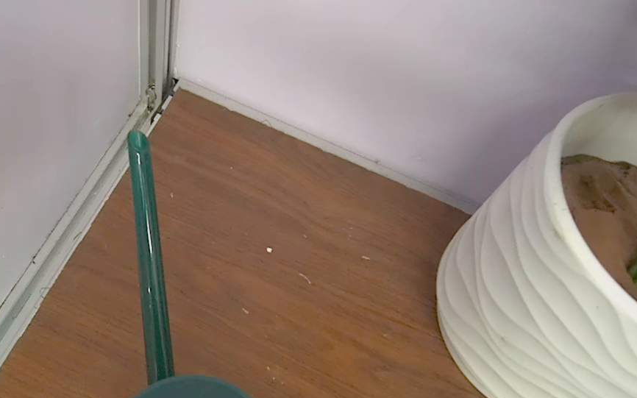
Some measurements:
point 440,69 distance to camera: 504 mm
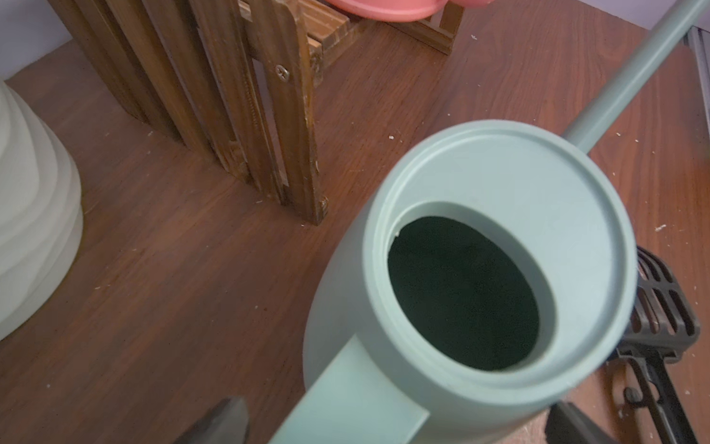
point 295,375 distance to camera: 229 mm
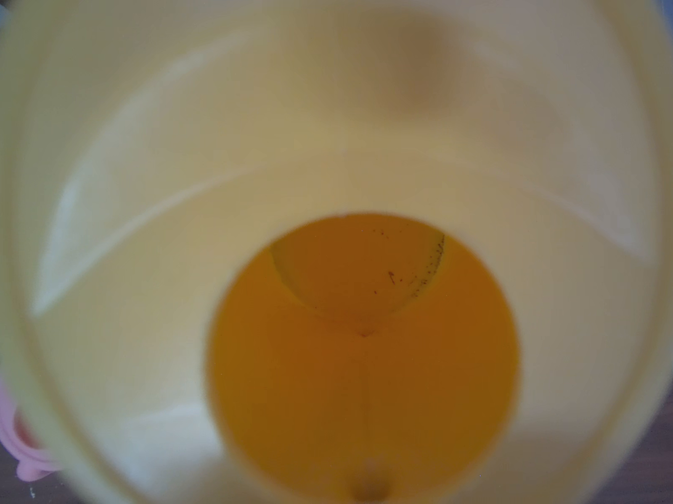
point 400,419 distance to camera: 102 mm
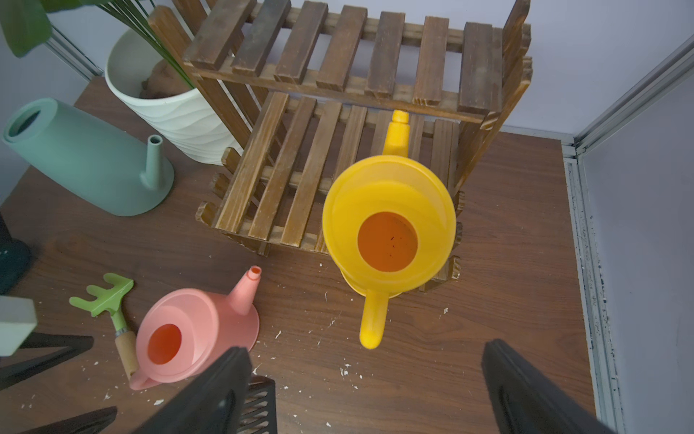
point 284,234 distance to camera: 294 mm
